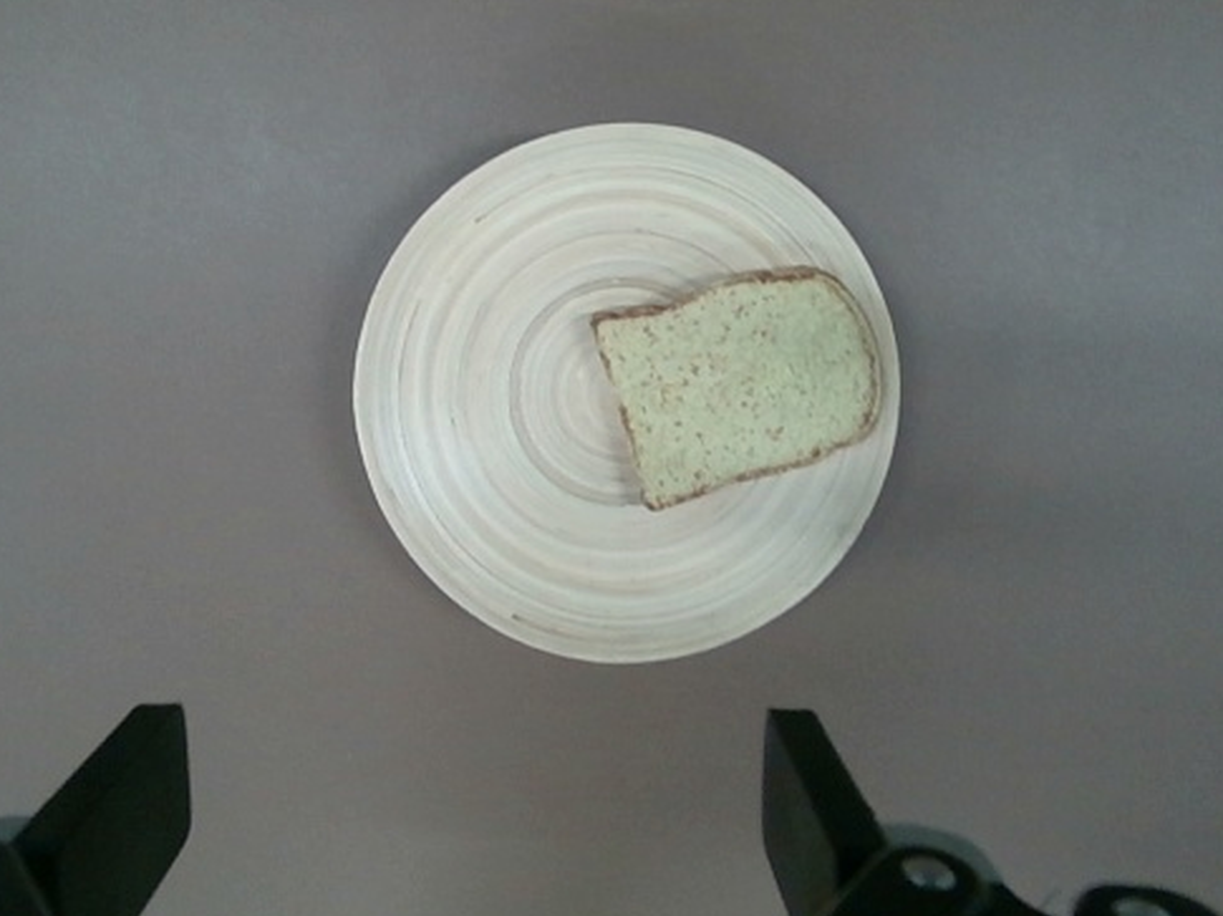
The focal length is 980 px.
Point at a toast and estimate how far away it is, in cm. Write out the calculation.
Position in the image: (747, 379)
Edge pixels: (620, 415), (874, 340)
Apparent size = √((874 − 620)² + (415 − 340)²) = 265 px
True size ≈ 14.3 cm
Depth = focal length × true size ÷ apparent size = 980 × 14.3 ÷ 265 = 52.9 cm
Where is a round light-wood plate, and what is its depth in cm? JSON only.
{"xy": [477, 387], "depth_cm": 56.8}
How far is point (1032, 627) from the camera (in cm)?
59.6
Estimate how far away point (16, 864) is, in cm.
10.8
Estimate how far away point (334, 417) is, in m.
0.59
